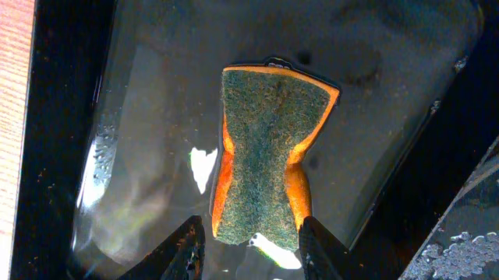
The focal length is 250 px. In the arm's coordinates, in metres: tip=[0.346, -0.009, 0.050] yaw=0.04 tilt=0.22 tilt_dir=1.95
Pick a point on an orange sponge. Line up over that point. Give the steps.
Orange sponge: pixel (265, 152)
Where the gripper would land: (253, 196)
Offset right in the image ≈ 0.005 m
Offset up in the image ≈ 0.023 m
Image right, in the arm's axes = (cos(yaw), sin(yaw)) = (cos(0.04), sin(0.04)) = (0.999, 0.040)
Image up, in the arm's axes = (-sin(yaw), cos(yaw)) = (-0.040, 0.999)
Move = offset right * image right + offset up * image up = 0.005 * (0.999, 0.040) + 0.023 * (-0.040, 0.999) = (0.004, 0.023) m
New position = tip + move = (0.346, -0.009) + (0.004, 0.023) = (0.350, 0.014) m
Length of the move = sqrt(0.004^2 + 0.023^2) = 0.023 m
Lined up to begin with (within 0.02 m)? 0.023 >= 0.02, so no
